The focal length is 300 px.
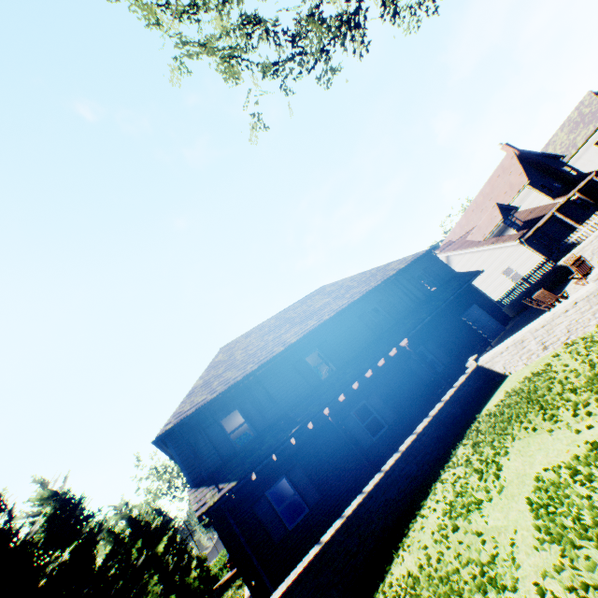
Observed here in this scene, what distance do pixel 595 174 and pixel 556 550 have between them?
42.9 metres

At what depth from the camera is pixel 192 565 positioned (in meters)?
32.1

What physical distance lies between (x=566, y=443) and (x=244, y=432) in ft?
67.9

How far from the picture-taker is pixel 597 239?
1440 centimetres

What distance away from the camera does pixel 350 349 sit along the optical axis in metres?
16.3

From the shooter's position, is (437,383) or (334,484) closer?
(334,484)

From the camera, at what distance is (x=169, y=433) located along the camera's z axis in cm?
1234

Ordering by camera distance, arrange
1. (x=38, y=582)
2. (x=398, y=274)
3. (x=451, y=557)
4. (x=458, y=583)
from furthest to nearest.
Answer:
(x=398, y=274) > (x=38, y=582) > (x=451, y=557) > (x=458, y=583)

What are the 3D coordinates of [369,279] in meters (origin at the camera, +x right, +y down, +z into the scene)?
(4.93, -1.34, 20.88)

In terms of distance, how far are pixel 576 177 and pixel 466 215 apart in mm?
11063

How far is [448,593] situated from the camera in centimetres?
461

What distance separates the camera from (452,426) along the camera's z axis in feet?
30.8

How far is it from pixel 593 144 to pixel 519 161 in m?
18.1

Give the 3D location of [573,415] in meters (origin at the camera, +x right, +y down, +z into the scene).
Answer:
(4.84, 2.05, 5.28)

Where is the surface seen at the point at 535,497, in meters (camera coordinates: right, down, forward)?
(3.66, 3.07, 4.62)

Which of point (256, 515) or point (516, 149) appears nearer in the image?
point (256, 515)

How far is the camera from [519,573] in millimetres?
3883

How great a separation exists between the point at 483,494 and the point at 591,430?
222cm

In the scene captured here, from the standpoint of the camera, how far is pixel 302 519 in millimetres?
11562

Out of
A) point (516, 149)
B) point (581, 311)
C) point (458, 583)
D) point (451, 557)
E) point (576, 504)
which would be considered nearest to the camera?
point (576, 504)

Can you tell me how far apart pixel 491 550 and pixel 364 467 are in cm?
904

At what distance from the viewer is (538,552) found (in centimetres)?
387

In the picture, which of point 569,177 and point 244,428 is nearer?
point 244,428
